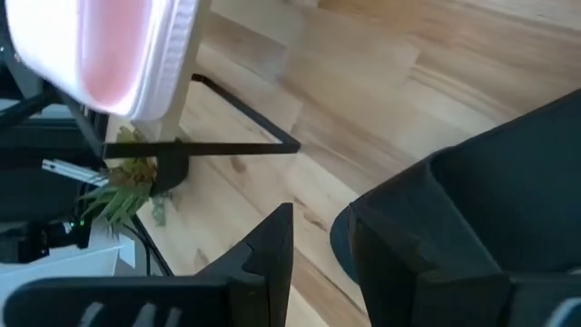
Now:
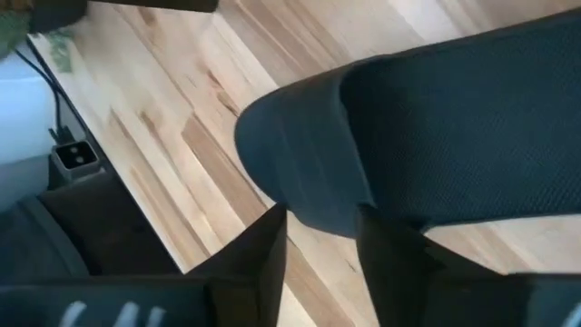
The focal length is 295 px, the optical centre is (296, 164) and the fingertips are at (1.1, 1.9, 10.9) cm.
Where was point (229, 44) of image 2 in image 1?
[311, 172]
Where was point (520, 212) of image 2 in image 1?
out of view
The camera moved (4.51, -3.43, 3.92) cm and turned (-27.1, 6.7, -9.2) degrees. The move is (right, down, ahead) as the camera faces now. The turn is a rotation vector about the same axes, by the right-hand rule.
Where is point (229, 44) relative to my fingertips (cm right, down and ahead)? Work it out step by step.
Same point in image 1: (311, 172)
Lens distortion: small
Corrected for the turn = (311, 172) rotated by (27.1, -6.7, 9.2) degrees = (286, 23)
Disparity in x = 286 - 229 = 57 px
Pixels from centre = 286 - 296 = -10 px
Depth = (focal length * move right - pixels from centre * move ahead) / disparity = (295 * 4.51 - (-10) * 3.92) / 57 = (1330.45 - (-39.2)) / 57 = 1369.65 / 57 = 24.0 cm
Right of the camera = (x - centre x) * depth / focal length = (229 - 296) * 24.0 / 295 = -5.5 cm
Down from the camera = (y - centre y) * depth / focal length = (44 - 164) * 24.0 / 295 = -9.8 cm
From the fingertips = (right, down, depth) - fingertips = (-5.5, -9.8, 24.0) - (1.1, 1.9, 10.9) = (-6.6, -11.7, 13.1) cm
Between the fingers? no
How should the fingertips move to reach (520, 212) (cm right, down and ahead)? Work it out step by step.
Same point in image 1: out of view, so can't triangulate
Depth by eye ≈ 14.5 cm
Right of the camera ≈ 11.2 cm
Down from the camera ≈ 2.4 cm
From the fingertips = (right, down, depth) - fingertips = (11.2, 2.4, 14.5) - (1.1, 1.9, 10.9) = (10.1, 0.5, 3.6) cm
Between the fingers? no
